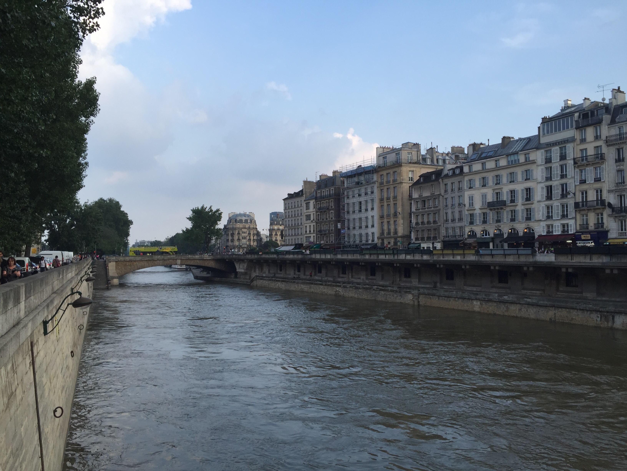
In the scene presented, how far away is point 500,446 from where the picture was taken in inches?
578

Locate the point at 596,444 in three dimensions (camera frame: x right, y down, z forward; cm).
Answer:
(796, 586, 1473)

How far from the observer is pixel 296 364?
2491 cm

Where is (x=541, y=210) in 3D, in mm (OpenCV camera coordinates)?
(26197, -2835, 60125)

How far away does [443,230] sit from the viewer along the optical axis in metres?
75.4

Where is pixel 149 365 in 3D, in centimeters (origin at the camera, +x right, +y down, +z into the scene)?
(-768, 608, 2456)

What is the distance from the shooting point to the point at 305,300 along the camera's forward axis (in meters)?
56.2

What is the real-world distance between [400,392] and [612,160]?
44.3 meters

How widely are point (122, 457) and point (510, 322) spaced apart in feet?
95.7

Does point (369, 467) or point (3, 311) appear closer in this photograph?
point (3, 311)

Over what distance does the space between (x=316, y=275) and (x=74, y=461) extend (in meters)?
60.1

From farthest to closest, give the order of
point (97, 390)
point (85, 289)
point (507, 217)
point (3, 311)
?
point (507, 217) > point (85, 289) > point (97, 390) > point (3, 311)

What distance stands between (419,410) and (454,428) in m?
1.85

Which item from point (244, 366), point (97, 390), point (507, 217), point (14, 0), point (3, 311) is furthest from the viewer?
point (507, 217)

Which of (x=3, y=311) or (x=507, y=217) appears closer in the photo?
(x=3, y=311)

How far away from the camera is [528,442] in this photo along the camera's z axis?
1491cm

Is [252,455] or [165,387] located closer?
[252,455]

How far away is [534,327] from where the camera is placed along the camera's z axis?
3375 centimetres

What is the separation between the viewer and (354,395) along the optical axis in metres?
19.6

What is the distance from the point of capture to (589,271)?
118ft

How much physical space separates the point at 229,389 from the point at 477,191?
5645 centimetres

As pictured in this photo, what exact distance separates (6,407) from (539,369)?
850 inches

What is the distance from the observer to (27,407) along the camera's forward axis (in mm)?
8586
